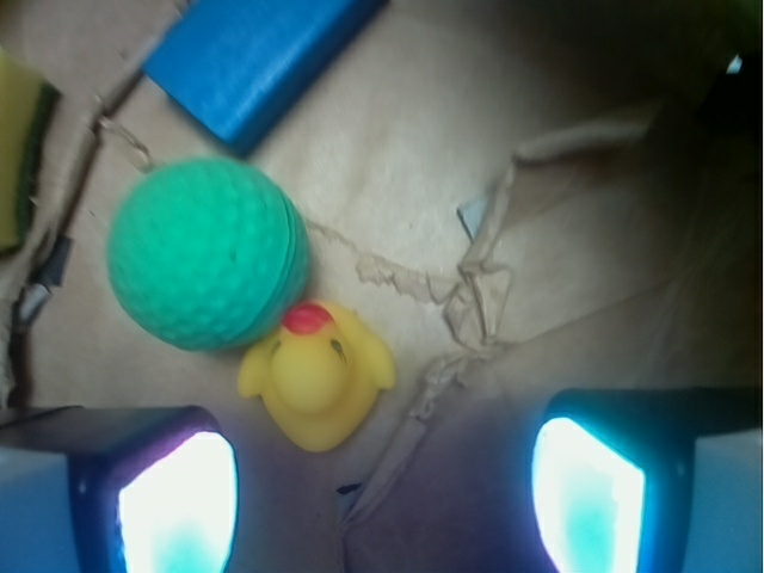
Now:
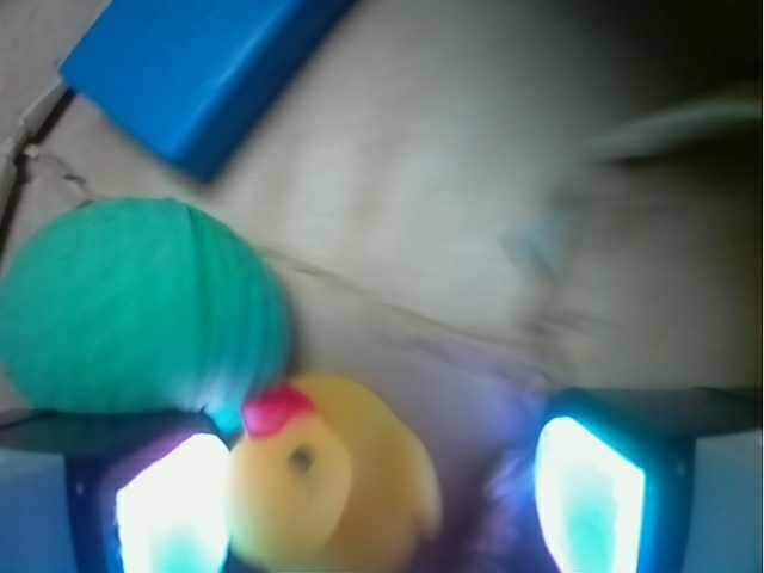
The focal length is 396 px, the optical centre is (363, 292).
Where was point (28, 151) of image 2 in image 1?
[101, 121]
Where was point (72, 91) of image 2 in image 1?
[140, 78]
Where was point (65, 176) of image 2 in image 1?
[134, 144]
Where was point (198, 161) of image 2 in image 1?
[242, 142]
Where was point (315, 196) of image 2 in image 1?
[323, 173]
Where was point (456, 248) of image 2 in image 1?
[421, 217]
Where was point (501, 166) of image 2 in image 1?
[458, 160]
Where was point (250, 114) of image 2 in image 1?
[278, 109]
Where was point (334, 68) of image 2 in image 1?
[342, 78]
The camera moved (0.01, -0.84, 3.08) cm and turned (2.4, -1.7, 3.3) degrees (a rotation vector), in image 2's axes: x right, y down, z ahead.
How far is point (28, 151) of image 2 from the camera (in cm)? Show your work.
Same point in image 1: (101, 121)
Lens distortion: too large to triangulate
Depth by eye: about 8.0 cm
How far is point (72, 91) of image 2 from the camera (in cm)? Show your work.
Same point in image 1: (140, 78)
Lens distortion: too large to triangulate
Depth by eye: about 8.2 cm
